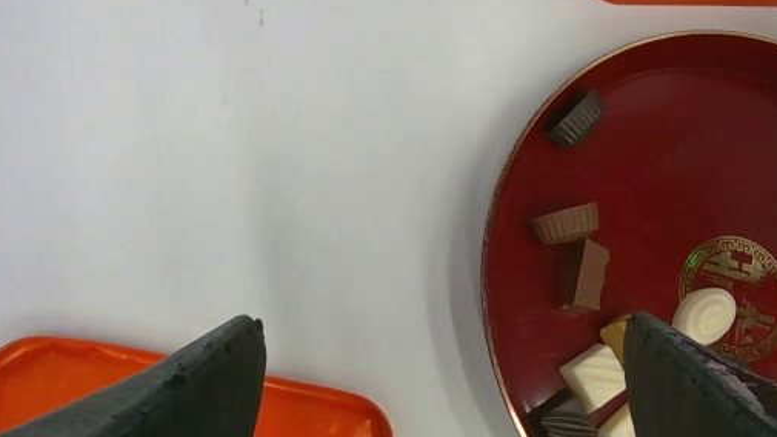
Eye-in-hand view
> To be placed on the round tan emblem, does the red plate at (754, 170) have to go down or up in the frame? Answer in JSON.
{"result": "down"}
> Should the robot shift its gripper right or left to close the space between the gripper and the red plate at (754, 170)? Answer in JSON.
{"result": "right"}
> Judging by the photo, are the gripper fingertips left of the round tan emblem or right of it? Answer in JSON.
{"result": "left"}
